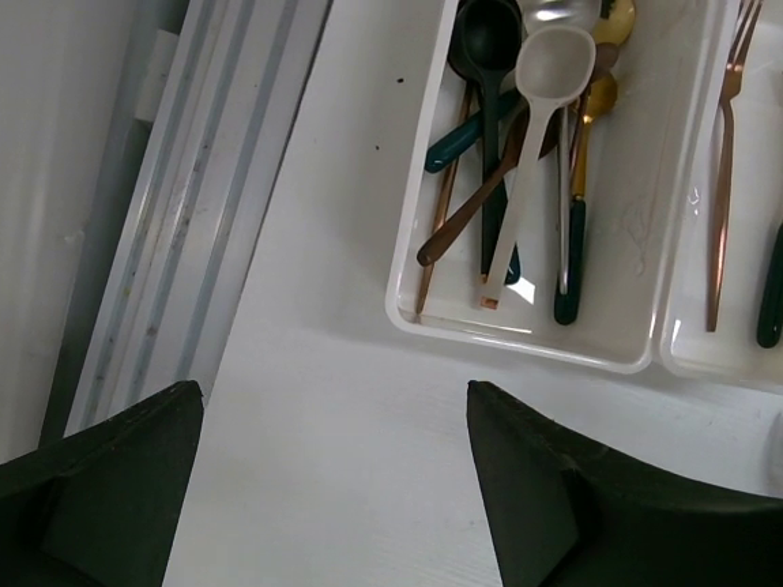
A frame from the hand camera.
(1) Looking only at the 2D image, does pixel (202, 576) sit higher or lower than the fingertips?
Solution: In the 2D image, pixel (202, 576) appears lower than the fingertips.
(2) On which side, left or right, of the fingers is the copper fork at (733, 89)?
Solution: Going by the photo, right.
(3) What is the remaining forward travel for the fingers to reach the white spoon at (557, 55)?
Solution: 259 mm along the approach axis.
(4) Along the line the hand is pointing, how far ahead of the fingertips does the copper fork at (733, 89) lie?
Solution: 271 mm forward.
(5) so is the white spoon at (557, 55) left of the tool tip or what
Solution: no
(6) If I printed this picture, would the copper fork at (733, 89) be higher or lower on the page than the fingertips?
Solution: In the picture, the copper fork at (733, 89) appears higher than the fingertips.
